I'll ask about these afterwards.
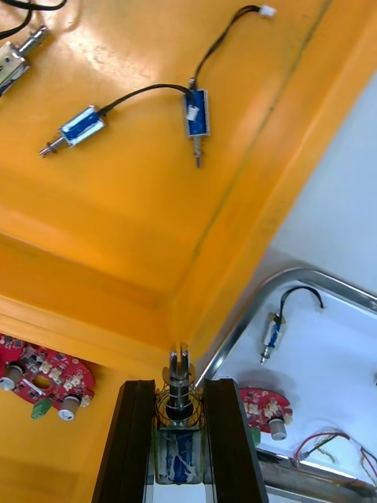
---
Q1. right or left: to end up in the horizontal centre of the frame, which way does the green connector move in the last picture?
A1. right

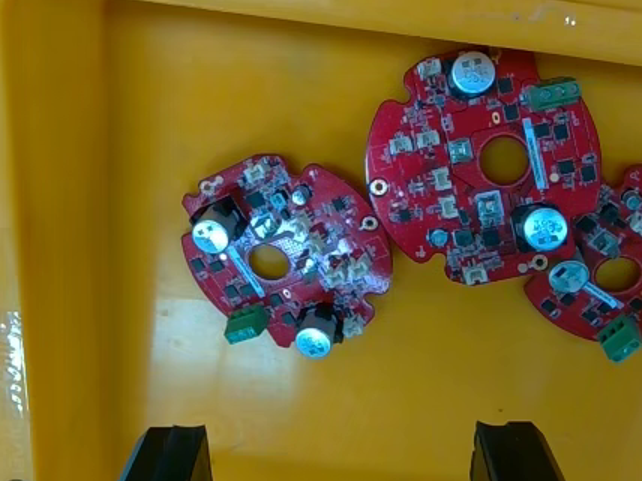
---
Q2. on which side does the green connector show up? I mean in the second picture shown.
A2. right

